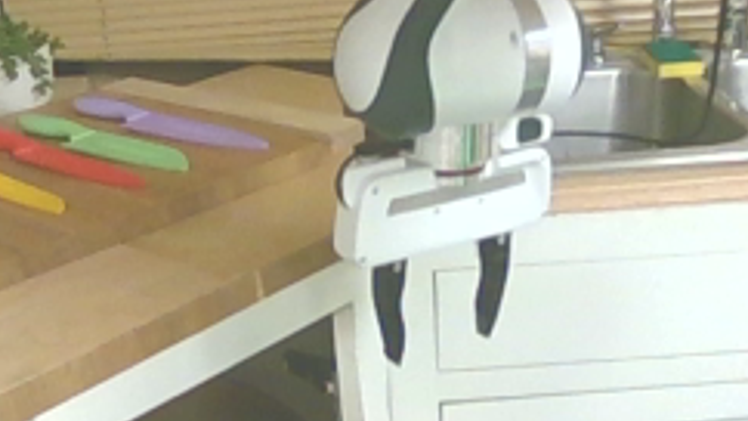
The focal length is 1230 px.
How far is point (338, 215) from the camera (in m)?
0.956
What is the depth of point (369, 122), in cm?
82.6
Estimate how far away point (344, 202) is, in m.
0.947
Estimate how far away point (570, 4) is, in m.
0.844
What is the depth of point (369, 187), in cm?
93.2
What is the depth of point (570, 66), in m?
0.839
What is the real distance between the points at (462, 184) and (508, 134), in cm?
5.5
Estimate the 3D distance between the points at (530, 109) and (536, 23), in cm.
6.2
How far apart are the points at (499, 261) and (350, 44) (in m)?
0.300
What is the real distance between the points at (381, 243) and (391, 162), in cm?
6.3
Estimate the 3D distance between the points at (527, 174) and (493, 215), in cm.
4.5
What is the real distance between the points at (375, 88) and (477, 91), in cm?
7.1
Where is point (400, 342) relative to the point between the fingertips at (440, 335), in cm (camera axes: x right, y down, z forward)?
-3.6, 0.2, -3.8
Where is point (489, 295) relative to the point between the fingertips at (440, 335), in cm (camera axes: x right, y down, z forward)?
4.2, -3.4, 0.0
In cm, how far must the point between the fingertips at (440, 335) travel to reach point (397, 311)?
6.9
